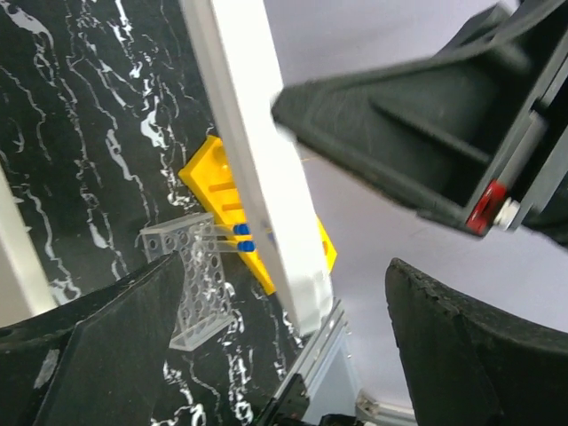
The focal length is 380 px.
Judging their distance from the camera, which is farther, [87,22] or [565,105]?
[87,22]

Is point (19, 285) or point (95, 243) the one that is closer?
point (19, 285)

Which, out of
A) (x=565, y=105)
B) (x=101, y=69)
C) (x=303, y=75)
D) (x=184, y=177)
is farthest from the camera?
(x=303, y=75)

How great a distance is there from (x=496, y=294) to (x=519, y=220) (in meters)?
0.550

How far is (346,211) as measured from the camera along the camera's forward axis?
656 mm

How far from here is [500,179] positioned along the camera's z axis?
0.144 metres

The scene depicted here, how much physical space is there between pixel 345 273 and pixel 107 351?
66.1 centimetres

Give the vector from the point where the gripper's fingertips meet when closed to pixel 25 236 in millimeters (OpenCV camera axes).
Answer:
(-117, -8, 25)

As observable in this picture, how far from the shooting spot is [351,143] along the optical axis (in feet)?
0.473

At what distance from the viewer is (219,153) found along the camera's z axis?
481mm

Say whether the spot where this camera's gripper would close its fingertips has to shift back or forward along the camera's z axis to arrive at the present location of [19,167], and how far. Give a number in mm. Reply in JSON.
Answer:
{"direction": "forward", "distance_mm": 156}

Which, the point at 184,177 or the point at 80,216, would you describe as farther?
the point at 184,177

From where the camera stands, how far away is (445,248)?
2.005 ft

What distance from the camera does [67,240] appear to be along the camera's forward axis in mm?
333

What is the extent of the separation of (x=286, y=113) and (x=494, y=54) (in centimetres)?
7.9

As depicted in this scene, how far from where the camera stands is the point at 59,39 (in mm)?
339

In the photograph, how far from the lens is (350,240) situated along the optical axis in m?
0.683

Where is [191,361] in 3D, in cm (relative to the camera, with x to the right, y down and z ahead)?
(-10.7, 17.2, 44.2)

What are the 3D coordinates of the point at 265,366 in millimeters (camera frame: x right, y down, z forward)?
(-27, 227, 562)

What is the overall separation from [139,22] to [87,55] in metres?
0.082

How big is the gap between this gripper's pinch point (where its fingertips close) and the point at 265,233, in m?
0.013

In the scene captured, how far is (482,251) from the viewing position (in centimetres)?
58.8

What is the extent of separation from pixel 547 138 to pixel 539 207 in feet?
0.086

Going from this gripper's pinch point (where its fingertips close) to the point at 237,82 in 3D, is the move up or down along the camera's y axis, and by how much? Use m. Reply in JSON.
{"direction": "up", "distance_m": 0.065}

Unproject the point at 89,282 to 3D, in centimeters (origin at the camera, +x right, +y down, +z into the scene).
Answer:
(-17.7, 6.3, 34.7)

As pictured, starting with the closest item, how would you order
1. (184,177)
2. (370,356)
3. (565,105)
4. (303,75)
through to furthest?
1. (565,105)
2. (184,177)
3. (303,75)
4. (370,356)

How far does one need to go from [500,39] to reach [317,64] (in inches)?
18.53
